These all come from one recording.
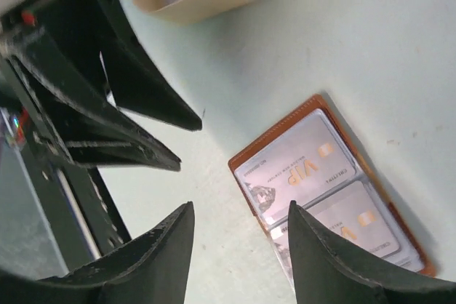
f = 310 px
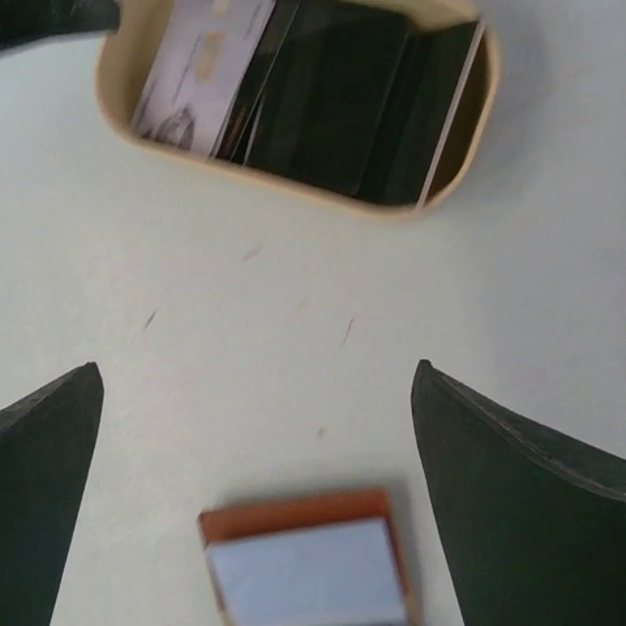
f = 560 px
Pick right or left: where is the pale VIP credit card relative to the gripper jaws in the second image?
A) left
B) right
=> A
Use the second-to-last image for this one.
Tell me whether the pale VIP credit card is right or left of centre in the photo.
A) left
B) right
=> B
